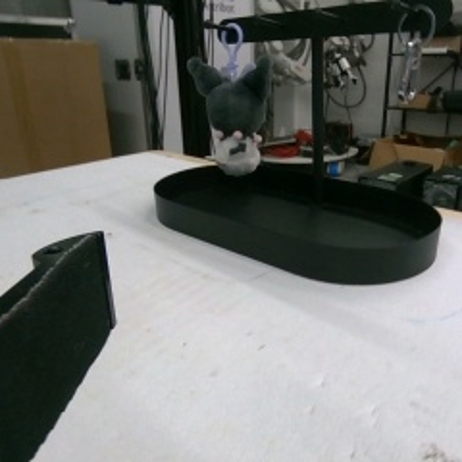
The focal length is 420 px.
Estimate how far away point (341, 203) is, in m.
0.45
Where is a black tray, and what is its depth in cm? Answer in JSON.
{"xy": [349, 253], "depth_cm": 29.5}
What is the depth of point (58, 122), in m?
1.98
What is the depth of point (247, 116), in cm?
44.5
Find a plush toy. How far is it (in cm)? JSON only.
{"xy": [235, 95], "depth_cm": 43.8}
